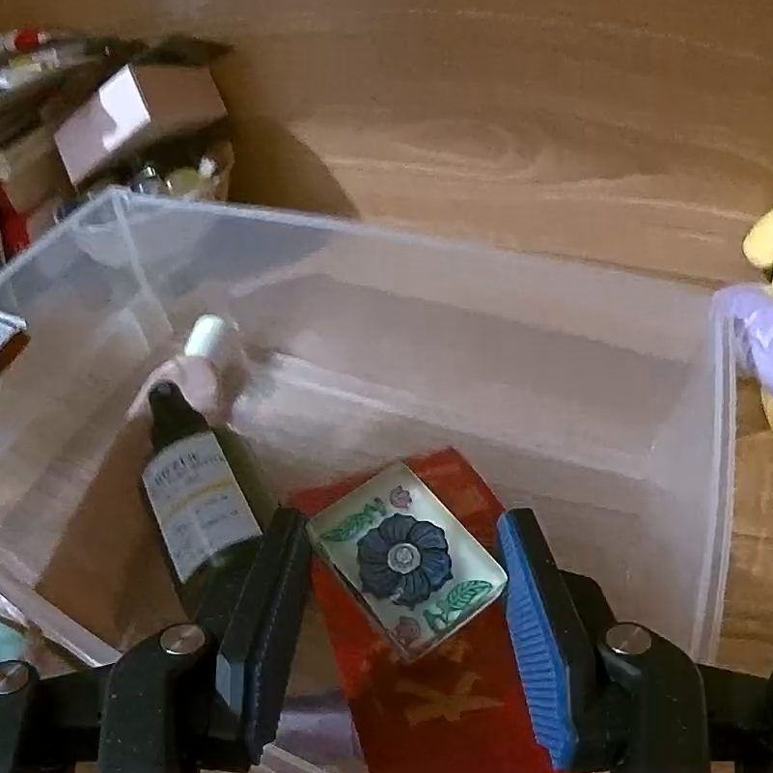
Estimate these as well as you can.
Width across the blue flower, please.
1.8 cm
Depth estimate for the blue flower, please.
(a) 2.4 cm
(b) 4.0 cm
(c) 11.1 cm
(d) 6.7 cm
c
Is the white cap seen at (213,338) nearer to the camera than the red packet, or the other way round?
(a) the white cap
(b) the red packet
b
